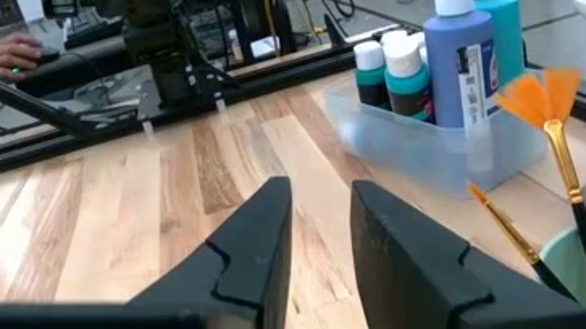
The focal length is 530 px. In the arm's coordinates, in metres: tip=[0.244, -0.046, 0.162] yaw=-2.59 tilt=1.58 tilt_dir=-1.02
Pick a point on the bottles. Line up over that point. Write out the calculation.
Bottles: pixel (451, 45)
Spot straight below the gripper: below the image
Gap right in the image ≈ 0.107 m
Gap up in the image ≈ 0.279 m
Image right, in the arm's axes = (cos(yaw), sin(yaw)) = (cos(-2.59), sin(-2.59)) = (-0.852, -0.524)
Image up, in the arm's axes = (-sin(yaw), cos(yaw)) = (0.524, -0.852)
Move = gap right · image right + gap up · image up = 0.107 · (-0.852, -0.524) + 0.279 · (0.524, -0.852) = (0.055, -0.294) m
Target = tip + move = (0.244, -0.046) + (0.055, -0.294) = (0.299, -0.340) m
Length of the move = √(0.055² + (-0.294)²) = 0.299 m
Already lined up (within 0.02 m)? 0.299 ≥ 0.02, so no
